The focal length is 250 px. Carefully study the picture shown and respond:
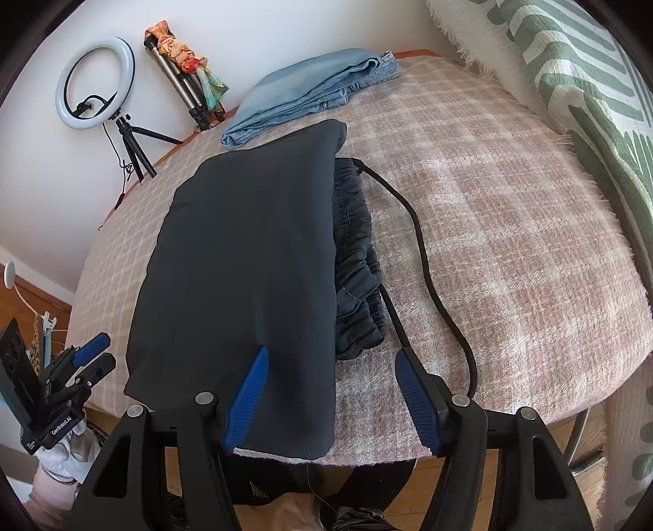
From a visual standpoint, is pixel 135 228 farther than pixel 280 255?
Yes

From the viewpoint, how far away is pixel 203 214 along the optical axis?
0.212m

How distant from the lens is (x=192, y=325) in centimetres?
16.2

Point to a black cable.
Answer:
[423, 254]

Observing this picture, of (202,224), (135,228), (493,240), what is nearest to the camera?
(493,240)

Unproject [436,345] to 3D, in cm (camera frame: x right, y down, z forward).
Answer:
(6.5, 3.7, 13.8)

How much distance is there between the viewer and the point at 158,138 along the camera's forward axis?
463 millimetres

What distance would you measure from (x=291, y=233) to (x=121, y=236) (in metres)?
0.502

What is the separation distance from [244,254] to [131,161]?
0.677 m

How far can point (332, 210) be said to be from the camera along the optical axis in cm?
16.0

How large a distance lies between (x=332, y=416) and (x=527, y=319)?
0.132 meters

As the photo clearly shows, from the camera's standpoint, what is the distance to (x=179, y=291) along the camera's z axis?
18.3 centimetres

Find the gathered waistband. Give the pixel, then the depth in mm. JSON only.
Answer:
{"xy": [357, 269], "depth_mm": 134}

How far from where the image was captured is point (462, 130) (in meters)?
0.201

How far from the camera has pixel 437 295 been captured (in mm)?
150

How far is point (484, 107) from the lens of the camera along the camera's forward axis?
20.7 cm

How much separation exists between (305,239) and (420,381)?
9.9 centimetres

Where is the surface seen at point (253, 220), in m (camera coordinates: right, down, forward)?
(-0.055, -0.046, 0.174)

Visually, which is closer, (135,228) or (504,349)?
(504,349)
